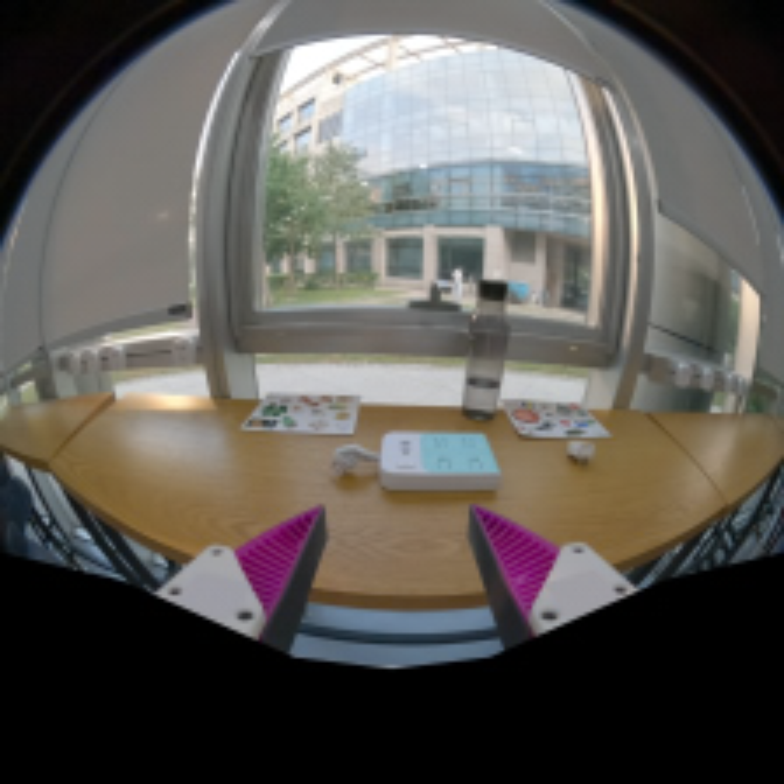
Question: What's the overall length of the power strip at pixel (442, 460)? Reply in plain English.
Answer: I make the power strip at pixel (442, 460) about 153 mm.

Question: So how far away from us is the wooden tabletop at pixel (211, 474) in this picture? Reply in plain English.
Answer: Close to 379 mm.

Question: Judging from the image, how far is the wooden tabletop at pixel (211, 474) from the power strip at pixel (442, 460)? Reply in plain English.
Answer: My estimate is 331 mm.

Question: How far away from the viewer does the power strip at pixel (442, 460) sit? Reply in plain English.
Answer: It's about 389 mm away.

